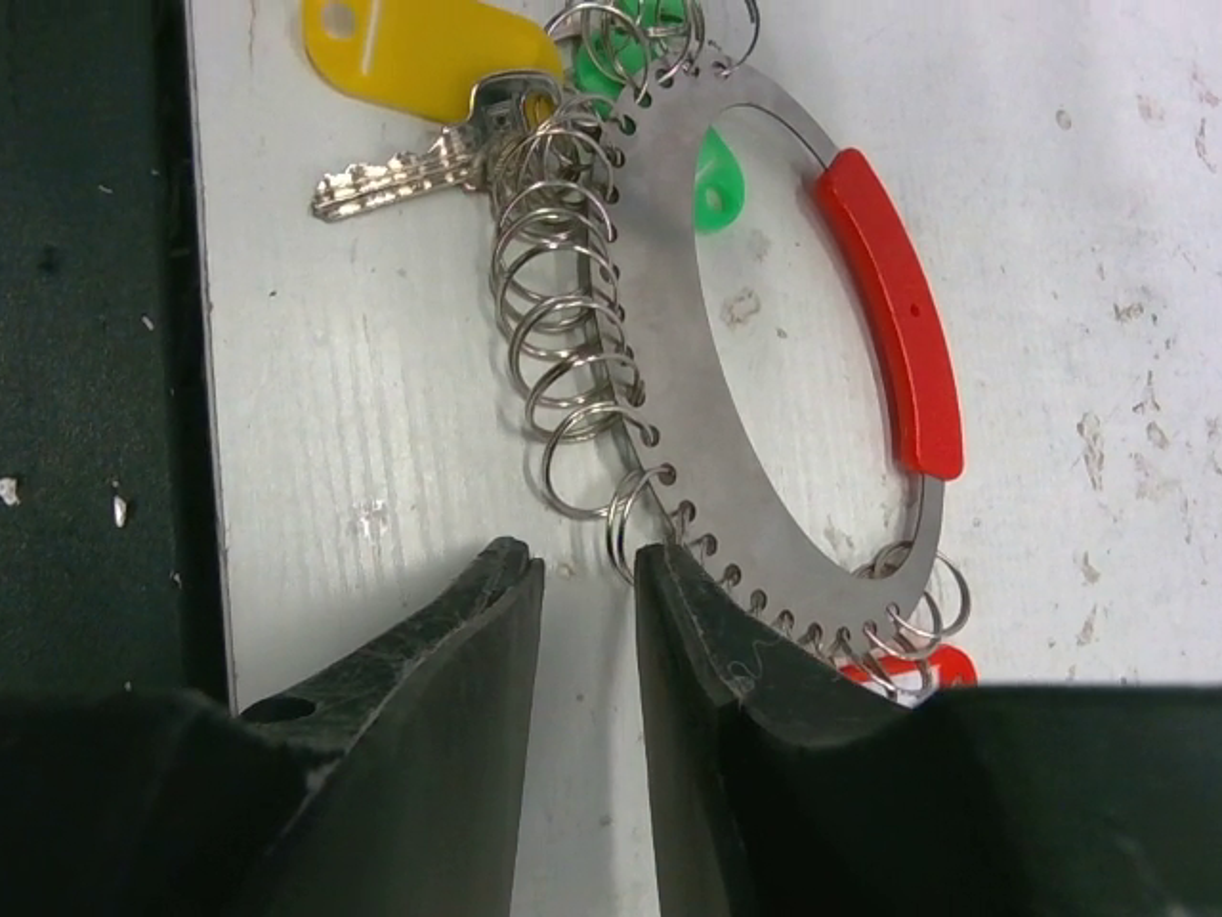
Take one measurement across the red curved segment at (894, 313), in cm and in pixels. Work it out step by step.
Physical span ≈ 8.0 cm
Edges: (843, 152), (947, 478)
Apparent span = √((947 − 843)² + (478 − 152)²) = 342 px
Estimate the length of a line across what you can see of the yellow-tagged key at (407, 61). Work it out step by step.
Physical span ≈ 4.6 cm
Edges: (312, 61), (560, 61)
Apparent span = 560 − 312 = 248 px
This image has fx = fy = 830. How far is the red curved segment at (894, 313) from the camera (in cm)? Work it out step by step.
Depth = focal length × physical span ÷ apparent span = 830 × 8.0 ÷ 342 = 19.4 cm
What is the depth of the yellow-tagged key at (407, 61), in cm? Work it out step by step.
Depth = focal length × physical span ÷ apparent span = 830 × 4.6 ÷ 248 = 15.4 cm
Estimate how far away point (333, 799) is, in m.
0.049
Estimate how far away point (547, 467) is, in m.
0.156
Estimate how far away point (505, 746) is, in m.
0.113
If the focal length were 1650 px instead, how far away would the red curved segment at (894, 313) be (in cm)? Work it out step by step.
Depth = focal length × physical span ÷ apparent span = 1650 × 8.0 ÷ 342 = 38.6 cm
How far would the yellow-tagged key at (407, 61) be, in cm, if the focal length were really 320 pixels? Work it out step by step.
Depth = focal length × physical span ÷ apparent span = 320 × 4.6 ÷ 248 = 5.9 cm
